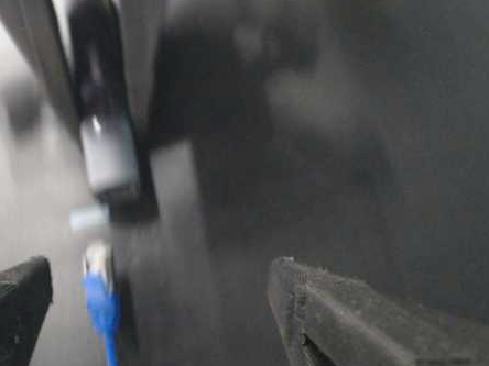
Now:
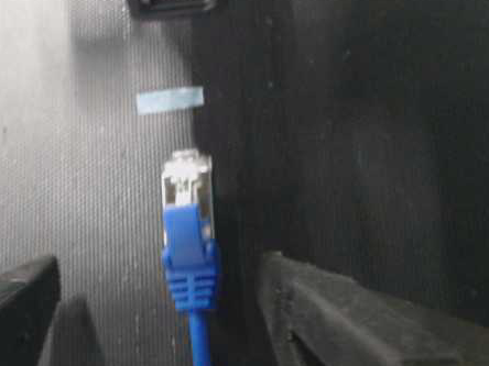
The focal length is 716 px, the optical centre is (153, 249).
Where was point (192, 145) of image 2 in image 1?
[100, 238]
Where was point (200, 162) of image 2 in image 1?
[105, 245]
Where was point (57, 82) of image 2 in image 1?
[22, 211]
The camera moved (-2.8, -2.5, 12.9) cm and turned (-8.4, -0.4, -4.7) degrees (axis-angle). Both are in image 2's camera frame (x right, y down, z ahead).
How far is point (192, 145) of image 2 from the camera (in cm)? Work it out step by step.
Same point in image 1: (100, 238)
Lens distortion: small
With the camera's turn undone = (100, 238) rotated by (8.4, 0.4, 4.7) degrees = (110, 128)
Disparity in x = 110 - 192 = -82 px
Pixels from centre = 110 - 153 = -43 px
Depth = (focal length · move right - pixels from centre · move ahead) / disparity = (716 · (-2.8) - (-43) · 12.9) / (-82) = (-2004.8 - (-554.7)) / (-82) = -1450.1 / (-82) = 17.7 cm
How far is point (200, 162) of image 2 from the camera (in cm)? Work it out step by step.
Same point in image 1: (105, 245)
Lens distortion: small
With the camera's turn undone = (105, 245) rotated by (8.4, 0.4, 4.7) degrees = (114, 136)
Disparity in x = 114 - 200 = -86 px
Pixels from centre = 114 - 153 = -39 px
Depth = (focal length · move right - pixels from centre · move ahead) / disparity = (716 · (-2.8) - (-39) · 12.9) / (-86) = (-2004.8 - (-503.1)) / (-86) = -1501.7 / (-86) = 17.5 cm
